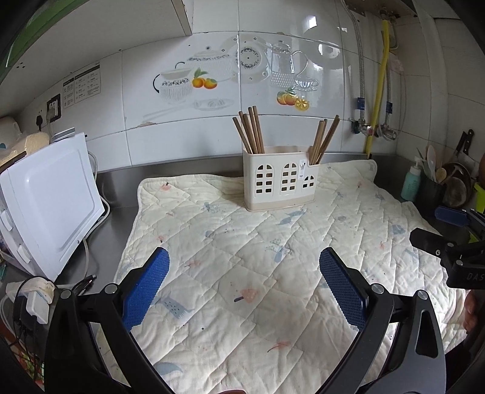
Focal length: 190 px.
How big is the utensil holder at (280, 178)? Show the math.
Physical span ≈ 15.7 cm
Edge pixels: (280, 146), (282, 208)
Apparent span = √((282 - 280)² + (208 - 146)²) = 62 px
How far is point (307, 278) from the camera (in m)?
0.265
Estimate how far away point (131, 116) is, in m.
0.414
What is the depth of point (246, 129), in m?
0.349
